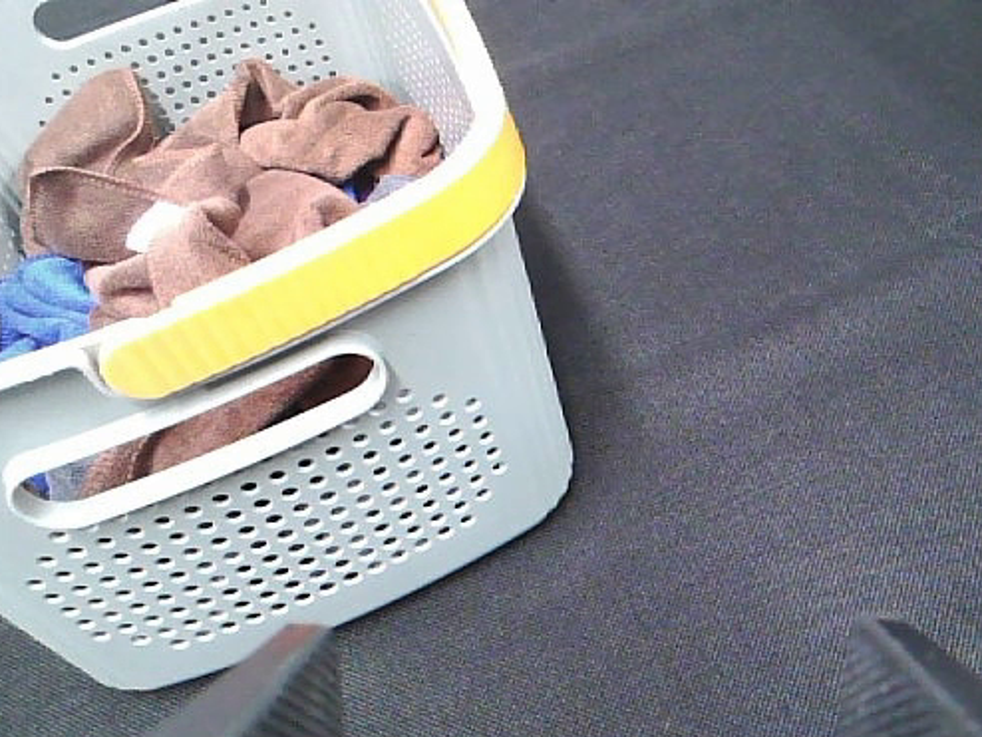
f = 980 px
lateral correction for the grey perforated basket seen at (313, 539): left
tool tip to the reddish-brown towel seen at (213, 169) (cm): 44.5
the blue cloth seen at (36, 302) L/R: left
